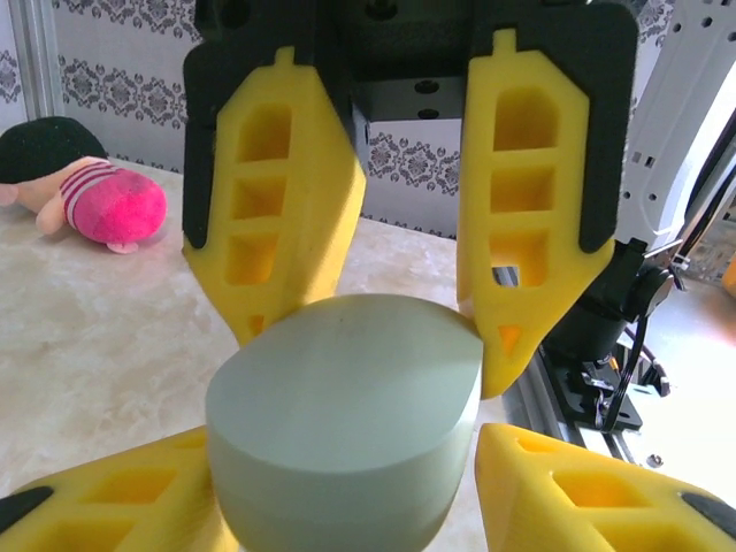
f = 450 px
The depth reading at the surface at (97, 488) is 6.2 centimeters.
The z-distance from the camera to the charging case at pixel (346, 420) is 6.2 centimeters.
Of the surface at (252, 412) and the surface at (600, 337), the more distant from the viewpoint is the surface at (600, 337).
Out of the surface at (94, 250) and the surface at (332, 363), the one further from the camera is the surface at (94, 250).
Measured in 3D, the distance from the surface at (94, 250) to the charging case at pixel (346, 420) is 47.1 centimeters.
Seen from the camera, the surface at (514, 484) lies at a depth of 6.9 centimeters.
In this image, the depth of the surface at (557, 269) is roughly 7.9 centimeters.
